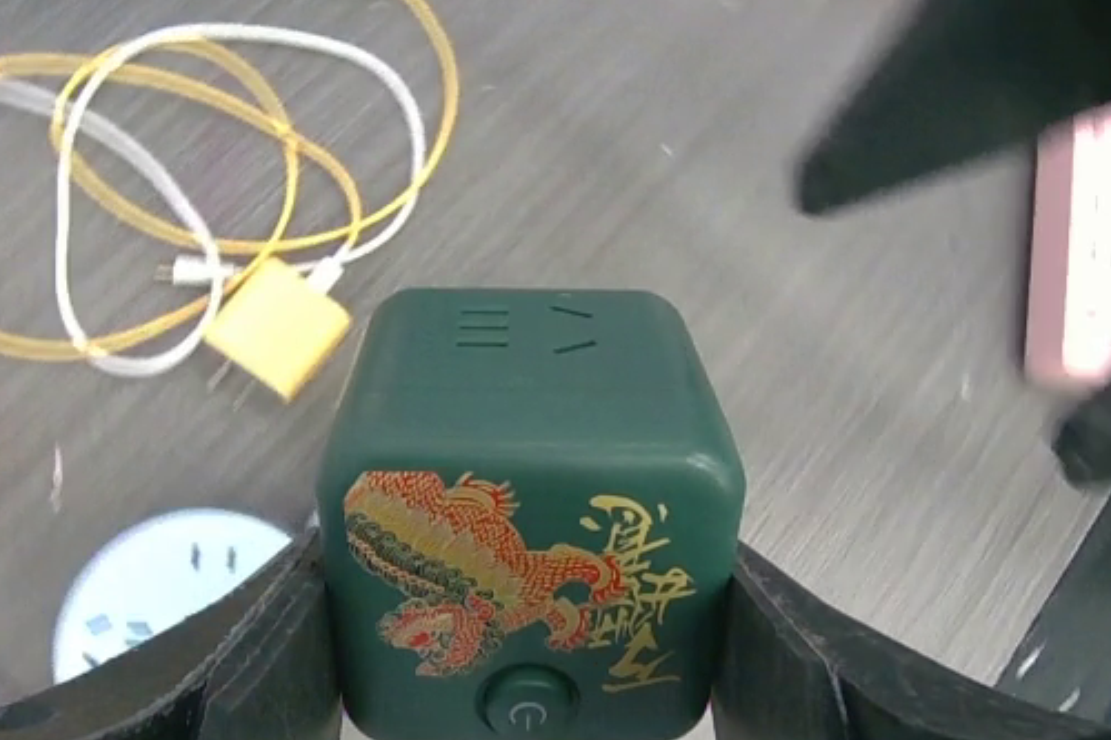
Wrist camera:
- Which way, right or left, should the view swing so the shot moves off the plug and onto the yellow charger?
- left
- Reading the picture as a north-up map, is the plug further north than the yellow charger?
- no
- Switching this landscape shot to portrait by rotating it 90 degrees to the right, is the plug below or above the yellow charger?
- below
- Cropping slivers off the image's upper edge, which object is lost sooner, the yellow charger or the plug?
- the yellow charger
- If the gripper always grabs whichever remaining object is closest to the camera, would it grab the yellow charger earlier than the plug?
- no
